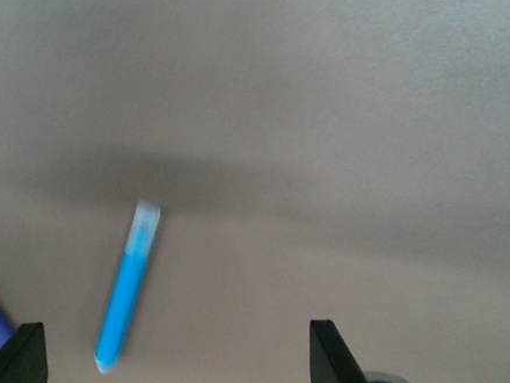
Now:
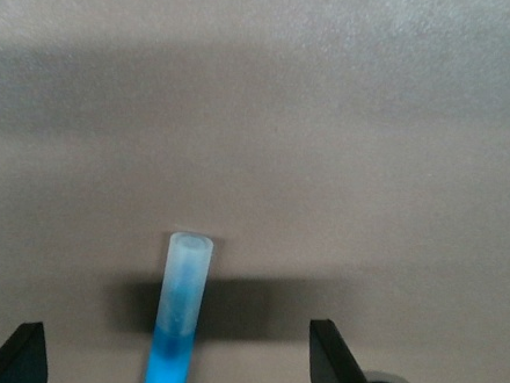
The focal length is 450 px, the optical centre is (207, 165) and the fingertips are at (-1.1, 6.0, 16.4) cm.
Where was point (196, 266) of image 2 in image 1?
[149, 223]
